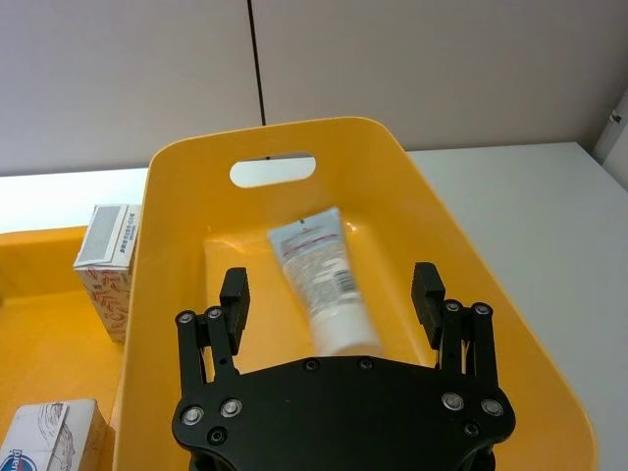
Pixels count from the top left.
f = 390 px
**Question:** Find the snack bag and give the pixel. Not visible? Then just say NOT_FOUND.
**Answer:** NOT_FOUND

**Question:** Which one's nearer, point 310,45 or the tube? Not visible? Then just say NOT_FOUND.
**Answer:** tube

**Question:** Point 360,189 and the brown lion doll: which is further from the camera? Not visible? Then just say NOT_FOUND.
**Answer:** NOT_FOUND

